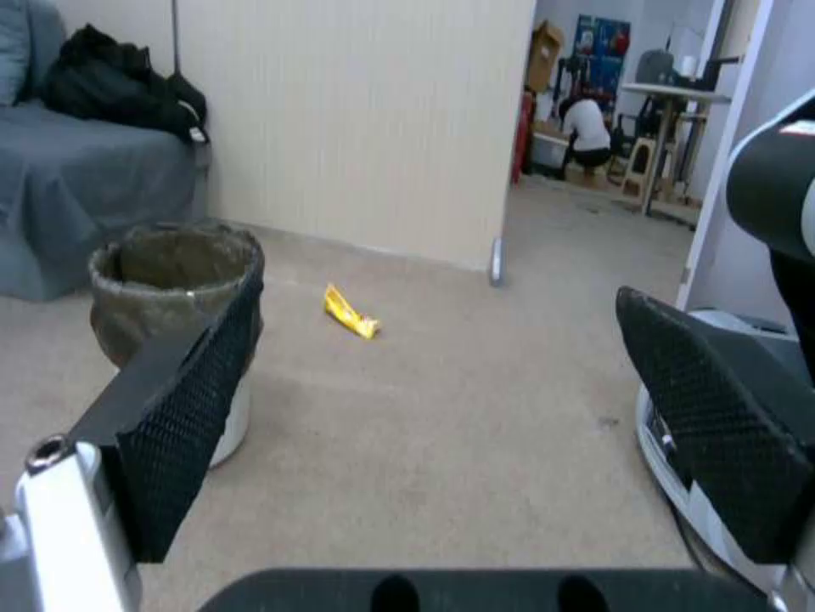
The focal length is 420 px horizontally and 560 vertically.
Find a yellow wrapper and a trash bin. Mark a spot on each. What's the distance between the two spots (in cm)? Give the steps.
Yellow wrapper: pixel (366, 325), depth ≈ 114.6 cm
Trash bin: pixel (151, 296), depth ≈ 56.2 cm
Difference across the image ≈ 23.3 cm
Depth difference = 114.6 - 56.2 = 58.4 cm
Straight-line distance = √(difference across the image² + depth difference²) = √(23.3² + 58.4²) = 62.9 cm
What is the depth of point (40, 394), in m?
0.795
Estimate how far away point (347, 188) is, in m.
1.677
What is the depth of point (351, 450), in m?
0.785
